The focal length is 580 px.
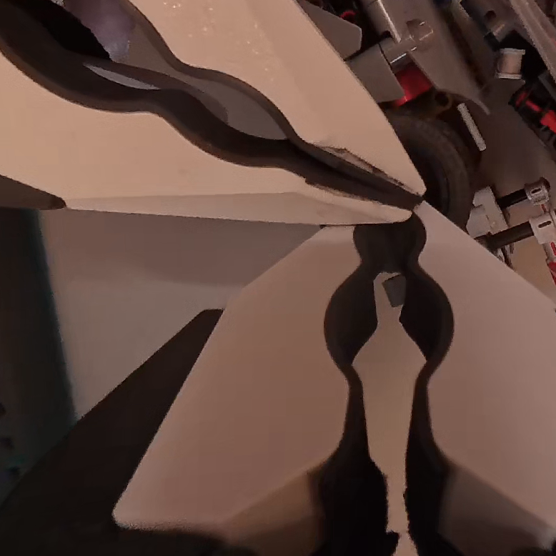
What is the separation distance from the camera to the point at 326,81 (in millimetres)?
101

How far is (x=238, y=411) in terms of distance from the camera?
0.080 m

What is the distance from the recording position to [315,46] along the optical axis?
3.92 inches

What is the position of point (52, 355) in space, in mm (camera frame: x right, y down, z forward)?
(-122, 43, 363)

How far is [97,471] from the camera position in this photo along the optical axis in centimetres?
7.5

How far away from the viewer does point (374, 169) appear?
107 millimetres

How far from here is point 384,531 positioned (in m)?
0.330

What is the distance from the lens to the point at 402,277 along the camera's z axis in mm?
141

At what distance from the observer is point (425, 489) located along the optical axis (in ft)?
0.255

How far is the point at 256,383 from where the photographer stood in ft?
0.273
